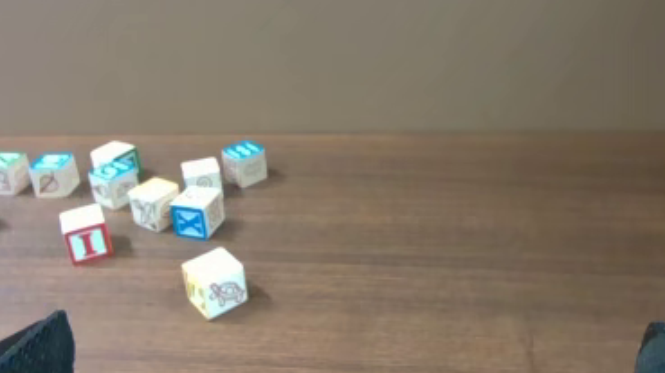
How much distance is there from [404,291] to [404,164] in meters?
0.187

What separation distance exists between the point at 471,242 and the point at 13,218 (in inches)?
15.18

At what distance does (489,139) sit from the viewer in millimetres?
603

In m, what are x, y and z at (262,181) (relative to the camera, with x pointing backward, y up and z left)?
(-0.552, 0.006, 0.065)

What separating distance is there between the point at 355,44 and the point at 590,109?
0.260 metres

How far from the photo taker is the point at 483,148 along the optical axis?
1.923 feet

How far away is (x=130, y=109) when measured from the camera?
0.657 m

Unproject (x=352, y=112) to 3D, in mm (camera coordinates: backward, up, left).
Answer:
(-635, 81, -22)

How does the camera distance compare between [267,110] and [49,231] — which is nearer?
[49,231]

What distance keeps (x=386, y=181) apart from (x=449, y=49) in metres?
0.161

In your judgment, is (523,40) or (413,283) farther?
(523,40)

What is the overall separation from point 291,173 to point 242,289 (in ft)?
0.612

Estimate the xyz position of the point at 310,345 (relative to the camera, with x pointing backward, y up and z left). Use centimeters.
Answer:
(-36.3, -9.5, 1.2)

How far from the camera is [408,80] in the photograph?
0.611 metres

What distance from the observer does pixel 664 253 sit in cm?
42.1

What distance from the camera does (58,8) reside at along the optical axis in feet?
1.987

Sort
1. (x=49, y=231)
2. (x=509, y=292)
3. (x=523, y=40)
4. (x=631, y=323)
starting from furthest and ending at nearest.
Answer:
1. (x=523, y=40)
2. (x=49, y=231)
3. (x=509, y=292)
4. (x=631, y=323)

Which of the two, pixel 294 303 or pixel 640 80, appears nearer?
pixel 294 303

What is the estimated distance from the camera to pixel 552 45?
1.901ft

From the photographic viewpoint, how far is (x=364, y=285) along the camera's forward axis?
0.410 metres

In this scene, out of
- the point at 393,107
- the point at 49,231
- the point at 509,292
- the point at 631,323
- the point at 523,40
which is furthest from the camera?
the point at 393,107

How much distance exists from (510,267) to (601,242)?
0.261 ft

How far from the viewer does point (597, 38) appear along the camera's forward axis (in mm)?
571
